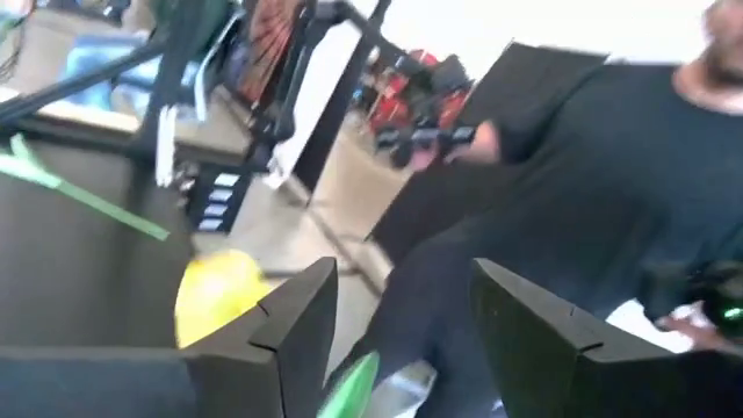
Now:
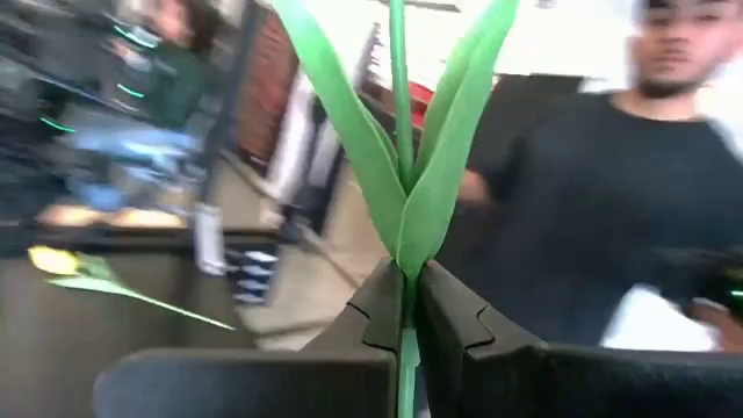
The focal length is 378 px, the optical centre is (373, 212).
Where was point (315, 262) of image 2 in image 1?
[296, 212]
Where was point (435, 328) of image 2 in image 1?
on the gripper
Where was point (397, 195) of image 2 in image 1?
moved
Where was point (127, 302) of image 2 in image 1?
[45, 192]
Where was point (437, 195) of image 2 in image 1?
moved
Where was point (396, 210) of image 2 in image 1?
moved
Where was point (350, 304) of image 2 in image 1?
on the gripper
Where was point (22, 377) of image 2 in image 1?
out of view
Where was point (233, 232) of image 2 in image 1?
[195, 148]
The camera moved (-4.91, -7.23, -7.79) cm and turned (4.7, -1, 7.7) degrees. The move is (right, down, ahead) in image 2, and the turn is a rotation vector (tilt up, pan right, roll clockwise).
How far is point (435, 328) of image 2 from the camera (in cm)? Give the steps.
In image 1: it moves with the camera, so can't triangulate
Estimated depth: about 7.5 cm
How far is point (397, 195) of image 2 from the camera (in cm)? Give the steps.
In image 1: it moved, so can't triangulate
Estimated depth: about 10.3 cm
